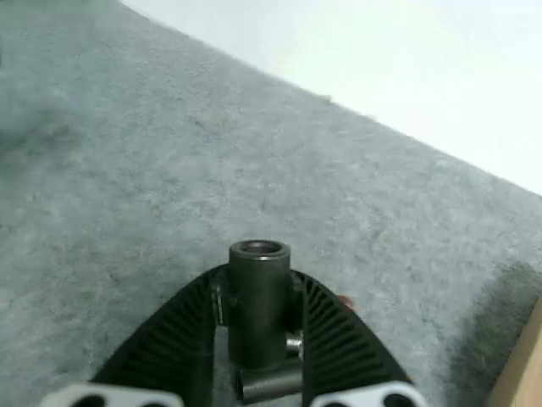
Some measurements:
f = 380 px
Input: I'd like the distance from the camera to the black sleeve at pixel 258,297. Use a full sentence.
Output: Measured from the camera, the black sleeve at pixel 258,297 is 120 millimetres away.
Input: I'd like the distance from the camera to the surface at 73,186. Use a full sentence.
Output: Measured from the camera, the surface at 73,186 is 276 millimetres away.
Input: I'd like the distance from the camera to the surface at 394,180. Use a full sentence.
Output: Measured from the camera, the surface at 394,180 is 364 millimetres away.
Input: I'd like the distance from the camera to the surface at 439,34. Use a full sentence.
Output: Measured from the camera, the surface at 439,34 is 380 millimetres away.
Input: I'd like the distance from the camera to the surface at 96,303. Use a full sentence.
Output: Measured from the camera, the surface at 96,303 is 210 millimetres away.
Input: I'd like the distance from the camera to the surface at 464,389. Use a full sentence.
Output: Measured from the camera, the surface at 464,389 is 213 millimetres away.
